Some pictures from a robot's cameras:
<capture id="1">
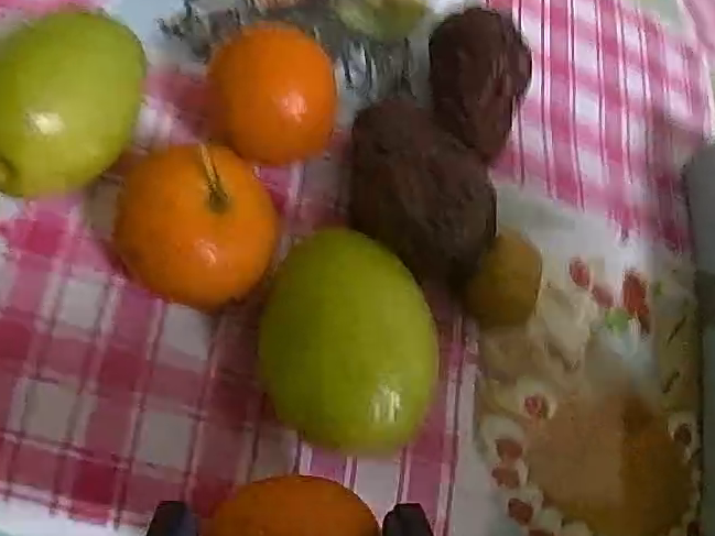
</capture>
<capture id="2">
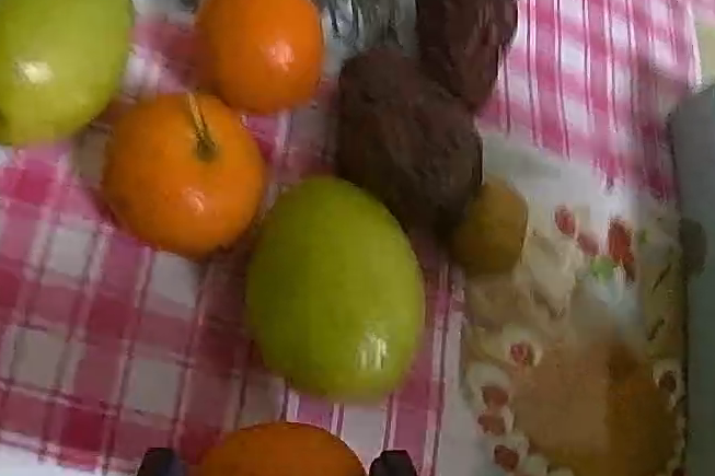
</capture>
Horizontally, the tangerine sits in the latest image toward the left.
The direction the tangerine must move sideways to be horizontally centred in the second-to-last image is right.
